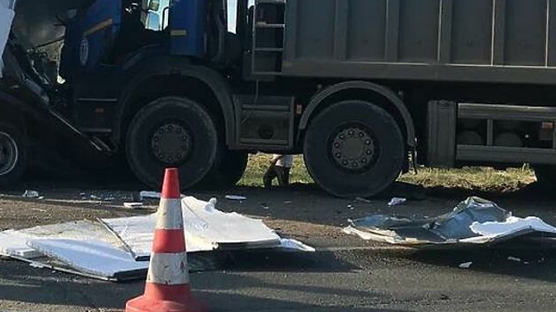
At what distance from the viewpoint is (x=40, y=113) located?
938 cm

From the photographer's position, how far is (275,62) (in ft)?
31.2

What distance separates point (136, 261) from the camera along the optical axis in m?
5.62

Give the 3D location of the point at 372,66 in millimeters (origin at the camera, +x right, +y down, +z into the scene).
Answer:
(1025, -978, 9269)

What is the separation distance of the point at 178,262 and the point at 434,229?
105 inches

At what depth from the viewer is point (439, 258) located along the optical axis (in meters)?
6.41

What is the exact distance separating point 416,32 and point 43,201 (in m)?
4.37

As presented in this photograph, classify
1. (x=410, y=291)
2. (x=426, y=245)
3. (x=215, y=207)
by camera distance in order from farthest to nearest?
(x=215, y=207)
(x=426, y=245)
(x=410, y=291)

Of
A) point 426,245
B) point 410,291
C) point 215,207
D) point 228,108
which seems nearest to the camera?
point 410,291

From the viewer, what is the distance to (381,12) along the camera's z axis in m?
9.27

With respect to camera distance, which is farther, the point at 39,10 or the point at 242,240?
the point at 39,10

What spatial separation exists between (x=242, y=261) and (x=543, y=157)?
14.6ft

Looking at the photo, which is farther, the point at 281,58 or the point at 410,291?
the point at 281,58

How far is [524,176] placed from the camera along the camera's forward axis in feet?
41.5

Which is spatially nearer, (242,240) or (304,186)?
(242,240)

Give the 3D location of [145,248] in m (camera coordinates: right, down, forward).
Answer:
(-0.94, 0.65, 5.95)

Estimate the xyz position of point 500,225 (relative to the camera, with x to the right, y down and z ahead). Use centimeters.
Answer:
(168, 52, 657)

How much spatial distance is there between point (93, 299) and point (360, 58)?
5.19 m

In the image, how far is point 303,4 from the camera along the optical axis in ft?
30.6

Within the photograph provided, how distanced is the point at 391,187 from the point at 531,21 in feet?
7.80

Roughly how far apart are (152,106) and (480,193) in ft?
14.0

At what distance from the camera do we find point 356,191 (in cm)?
947

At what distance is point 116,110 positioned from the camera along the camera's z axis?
383 inches
